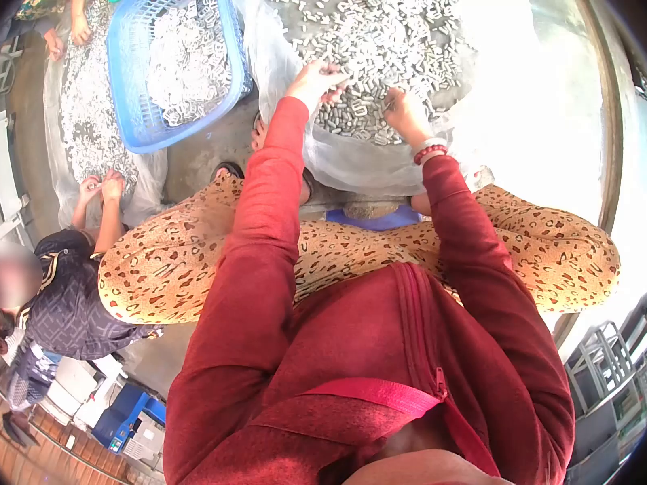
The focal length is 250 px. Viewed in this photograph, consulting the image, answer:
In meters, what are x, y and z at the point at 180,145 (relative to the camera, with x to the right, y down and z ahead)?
(-0.381, -0.264, 0.550)

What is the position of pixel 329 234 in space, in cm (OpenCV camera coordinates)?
(1.0, -1.4, 41.8)

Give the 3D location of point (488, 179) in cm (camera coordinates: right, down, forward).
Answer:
(38.4, -14.8, 47.1)

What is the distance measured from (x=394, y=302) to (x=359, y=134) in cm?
36.7

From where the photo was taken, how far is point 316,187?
561 mm

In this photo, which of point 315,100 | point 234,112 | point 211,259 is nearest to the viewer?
point 211,259

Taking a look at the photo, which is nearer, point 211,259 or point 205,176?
point 211,259

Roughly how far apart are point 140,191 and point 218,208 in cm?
44.0

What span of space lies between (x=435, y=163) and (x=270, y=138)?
233 millimetres

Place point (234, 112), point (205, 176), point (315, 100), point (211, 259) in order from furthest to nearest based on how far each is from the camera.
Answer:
point (205, 176) → point (234, 112) → point (315, 100) → point (211, 259)

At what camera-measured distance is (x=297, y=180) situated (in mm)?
321

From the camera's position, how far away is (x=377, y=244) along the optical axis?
1.288 feet

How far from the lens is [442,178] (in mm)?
308

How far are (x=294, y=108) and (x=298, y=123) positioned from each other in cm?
2.4

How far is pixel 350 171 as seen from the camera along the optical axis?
1.482 feet

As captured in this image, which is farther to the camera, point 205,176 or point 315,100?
point 205,176

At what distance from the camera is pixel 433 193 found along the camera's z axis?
32.7 centimetres

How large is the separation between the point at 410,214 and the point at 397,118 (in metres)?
0.231

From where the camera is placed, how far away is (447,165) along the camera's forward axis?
1.014 feet

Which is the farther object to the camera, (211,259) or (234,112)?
(234,112)

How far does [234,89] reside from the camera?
0.326 m

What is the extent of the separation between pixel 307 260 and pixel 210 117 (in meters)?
0.297

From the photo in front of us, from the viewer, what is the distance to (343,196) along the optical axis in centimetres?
56.1
